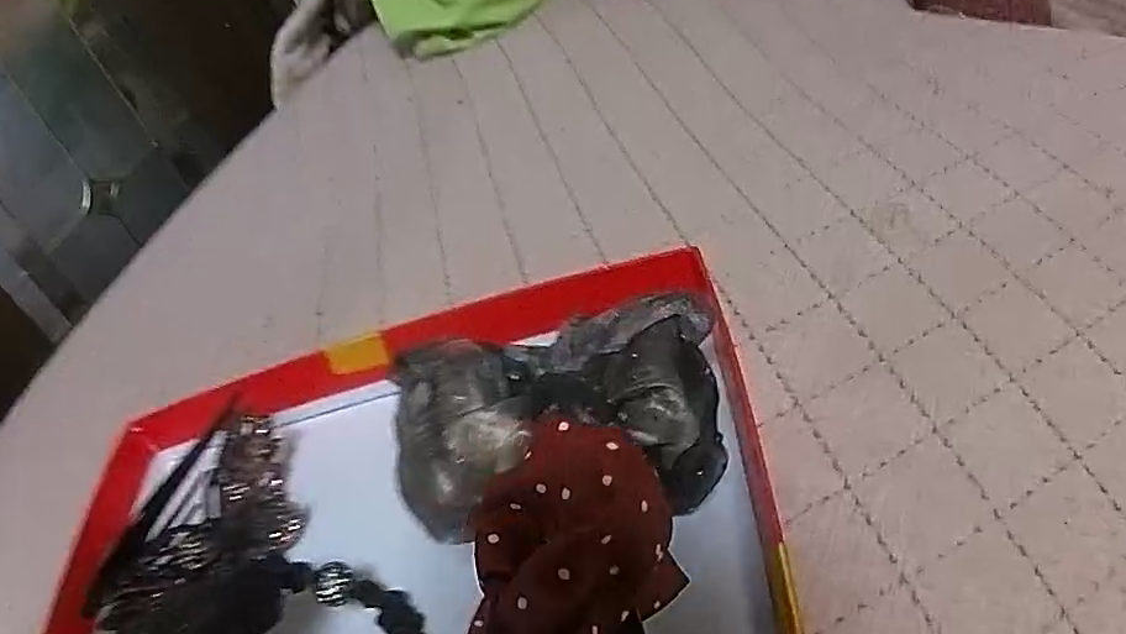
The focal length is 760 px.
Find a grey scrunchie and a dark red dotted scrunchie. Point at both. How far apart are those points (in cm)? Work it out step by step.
Grey scrunchie: at (563, 394), depth ≈ 19.0 cm
Dark red dotted scrunchie: at (575, 551), depth ≈ 10.8 cm
Gap in the image plane ≈ 2.6 cm
Depth gap = 19.0 − 10.8 = 8.2 cm
Distance = √(gap in the image plane² + depth gap²) = √(2.6² + 8.2²) = 8.6 cm
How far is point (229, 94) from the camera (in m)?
0.914
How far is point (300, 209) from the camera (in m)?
0.460
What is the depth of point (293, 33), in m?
0.662
